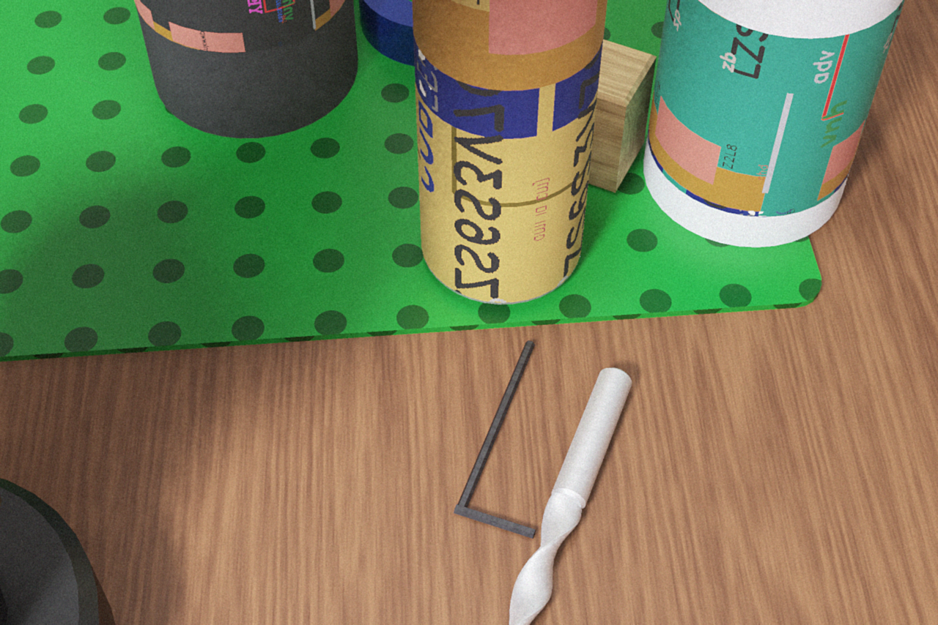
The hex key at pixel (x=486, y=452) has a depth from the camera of 404 mm.
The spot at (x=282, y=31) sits 451 mm from the camera.
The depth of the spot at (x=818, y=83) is 396 mm.
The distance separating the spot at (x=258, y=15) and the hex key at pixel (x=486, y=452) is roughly 162 mm.
